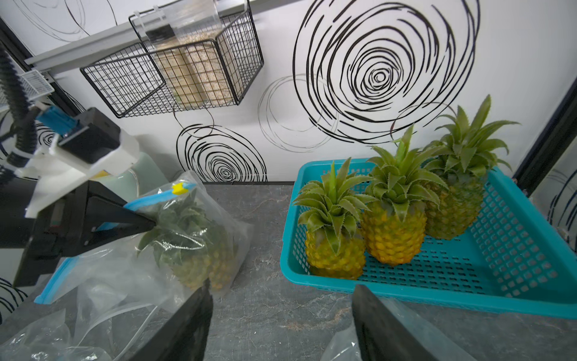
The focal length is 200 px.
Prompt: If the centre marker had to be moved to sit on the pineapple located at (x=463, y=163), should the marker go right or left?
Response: Right

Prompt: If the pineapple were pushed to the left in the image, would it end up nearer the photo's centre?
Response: Yes

